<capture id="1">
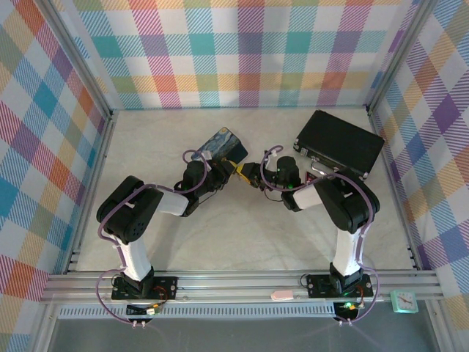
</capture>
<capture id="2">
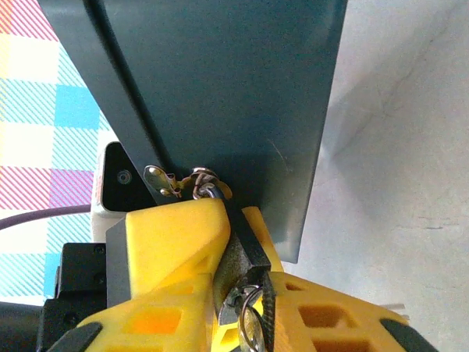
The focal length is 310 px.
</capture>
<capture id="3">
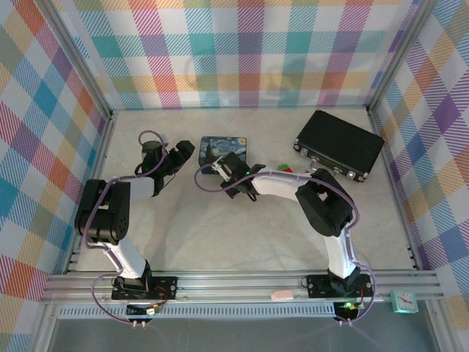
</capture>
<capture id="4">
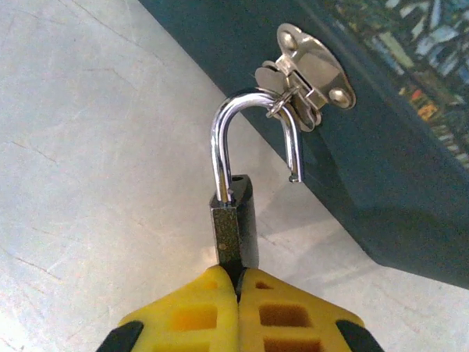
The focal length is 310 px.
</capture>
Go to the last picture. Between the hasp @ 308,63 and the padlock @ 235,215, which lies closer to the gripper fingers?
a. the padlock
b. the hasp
a
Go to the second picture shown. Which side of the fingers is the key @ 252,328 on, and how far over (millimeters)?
Right: 4 mm
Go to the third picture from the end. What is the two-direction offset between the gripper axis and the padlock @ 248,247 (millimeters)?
Right: 3 mm; up: 13 mm
